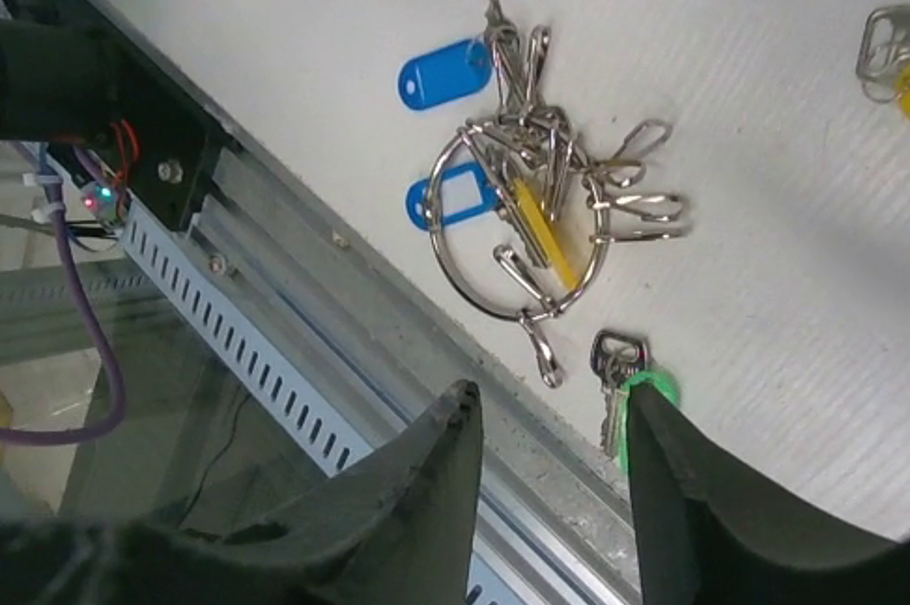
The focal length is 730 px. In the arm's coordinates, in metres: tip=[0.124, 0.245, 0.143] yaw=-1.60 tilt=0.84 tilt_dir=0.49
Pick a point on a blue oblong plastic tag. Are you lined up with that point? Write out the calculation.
Blue oblong plastic tag: pixel (449, 73)
Going straight down, the gripper lands at: (735, 305)
Offset right in the image ≈ -0.122 m
Offset up in the image ≈ 0.088 m
Image right, in the arm's axes = (cos(yaw), sin(yaw)) = (cos(-1.60), sin(-1.60)) = (-0.029, -1.000)
Image up, in the arm's axes = (-sin(yaw), cos(yaw)) = (1.000, -0.029)
Move = offset right * image right + offset up * image up = -0.122 * (-0.029, -1.000) + 0.088 * (1.000, -0.029) = (0.092, 0.119) m
New position = tip + move = (0.124, 0.245) + (0.092, 0.119) = (0.216, 0.364) m
Length of the move = sqrt(0.092^2 + 0.119^2) = 0.150 m
Lined up (within 0.02 m)? 0.150 >= 0.02, so no
